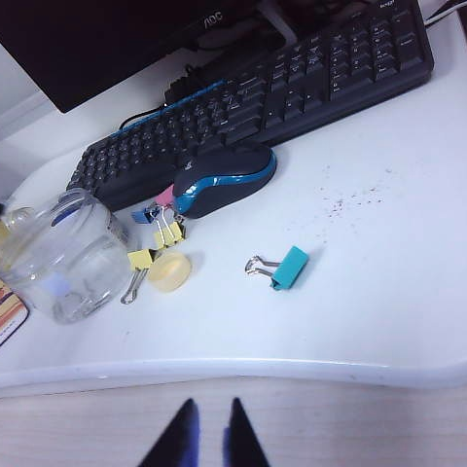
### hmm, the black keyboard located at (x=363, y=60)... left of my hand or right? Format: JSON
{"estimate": "right"}

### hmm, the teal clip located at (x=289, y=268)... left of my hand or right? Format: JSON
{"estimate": "right"}

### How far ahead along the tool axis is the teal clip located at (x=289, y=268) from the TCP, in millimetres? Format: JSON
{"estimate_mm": 151}

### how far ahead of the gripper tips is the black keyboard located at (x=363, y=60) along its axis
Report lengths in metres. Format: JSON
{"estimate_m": 0.334}

